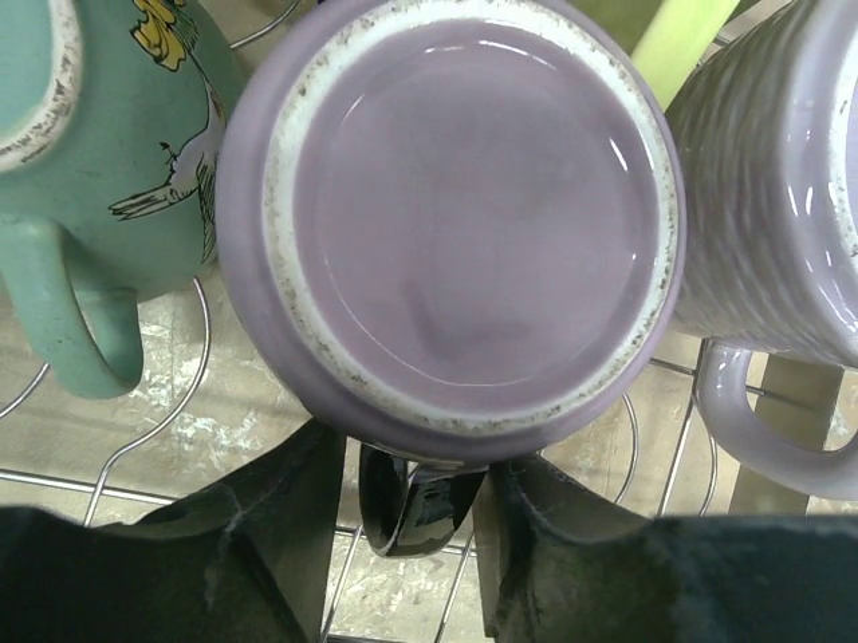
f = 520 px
The teal mug located at 121,90 is fixed in place; which horizontal direction should the cup located at 451,217 be shifted to reach it?
A) right
B) left
Answer:
B
If the handle located at 105,369 stays put, which way does the cup located at 451,217 go to reach it, right or left?
A) right
B) left
Answer:
B
As the frame is displayed, does the handle located at 105,369 sit down or up from the teal mug located at 121,90?
A) up
B) down
Answer:
B
Moving 3 centimetres along the pointing direction, do the gripper's fingertips undershoot the teal mug located at 121,90?
A) No
B) Yes
Answer:
A
